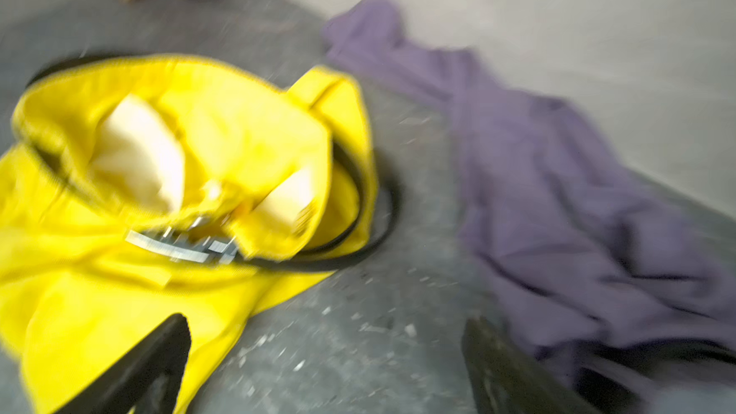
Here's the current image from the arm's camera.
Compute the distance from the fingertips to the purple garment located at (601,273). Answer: 25.2 centimeters
